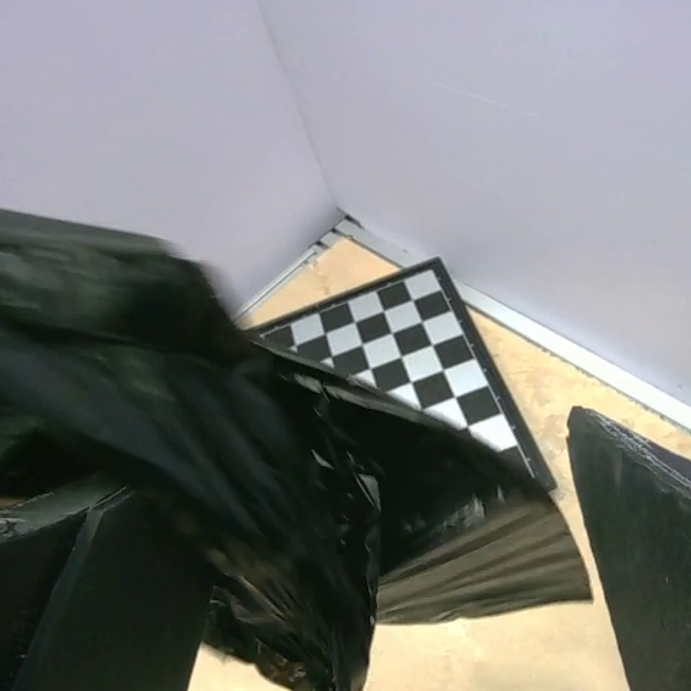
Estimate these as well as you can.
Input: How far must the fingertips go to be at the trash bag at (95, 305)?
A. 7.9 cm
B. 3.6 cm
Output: A
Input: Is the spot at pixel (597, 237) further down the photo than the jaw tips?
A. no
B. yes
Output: A
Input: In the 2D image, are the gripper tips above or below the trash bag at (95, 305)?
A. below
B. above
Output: A
